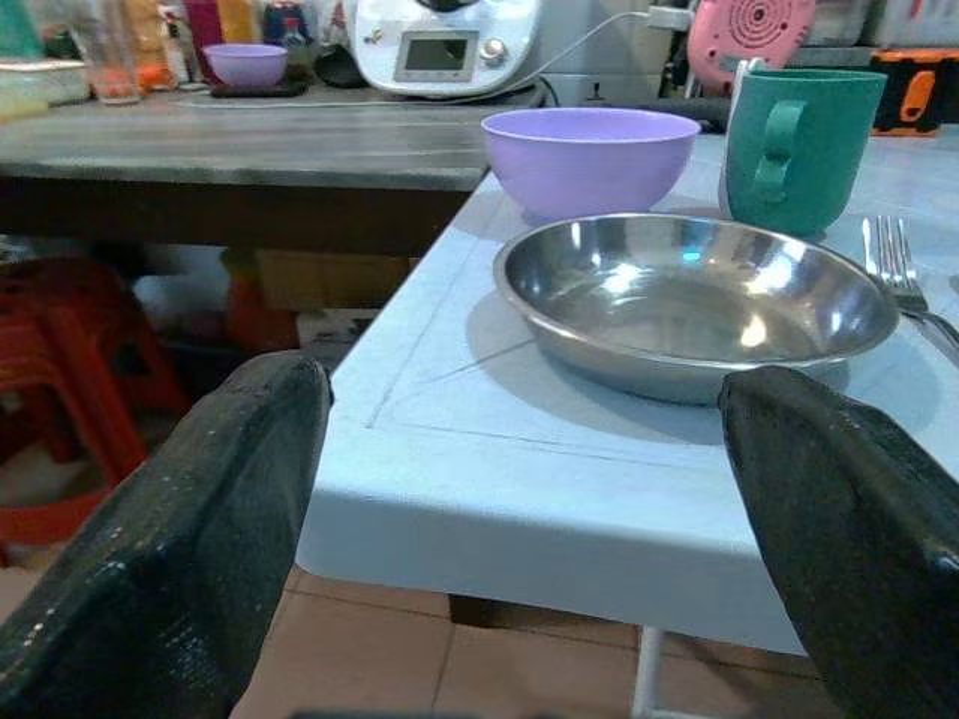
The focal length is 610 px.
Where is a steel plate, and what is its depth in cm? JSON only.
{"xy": [693, 300], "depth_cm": 29.1}
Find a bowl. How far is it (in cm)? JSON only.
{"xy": [588, 155], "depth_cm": 34.3}
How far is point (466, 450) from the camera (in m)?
0.206
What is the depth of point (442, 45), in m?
0.882
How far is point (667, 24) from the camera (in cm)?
83.7
